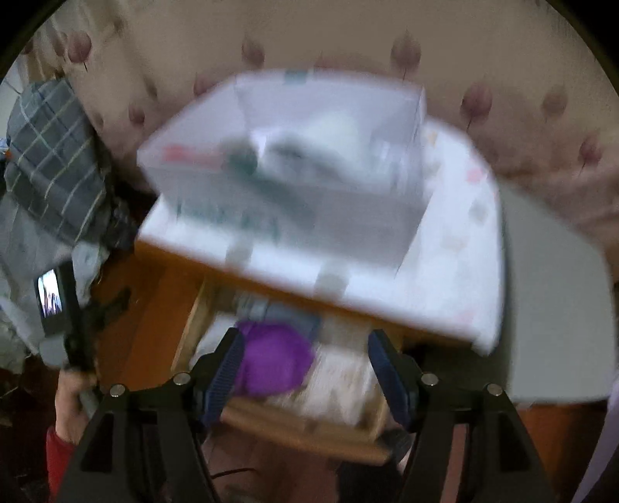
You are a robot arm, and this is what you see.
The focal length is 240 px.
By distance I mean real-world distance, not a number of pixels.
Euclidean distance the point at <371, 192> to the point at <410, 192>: 2.7 cm.
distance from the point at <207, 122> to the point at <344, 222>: 26.9 cm.
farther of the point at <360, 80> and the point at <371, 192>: The point at <360, 80>.
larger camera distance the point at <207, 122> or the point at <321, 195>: The point at <207, 122>.
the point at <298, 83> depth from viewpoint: 27.6 cm.
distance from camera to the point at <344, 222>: 18.4 cm.
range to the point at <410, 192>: 13.9 cm.
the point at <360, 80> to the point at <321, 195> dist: 22.8 cm.
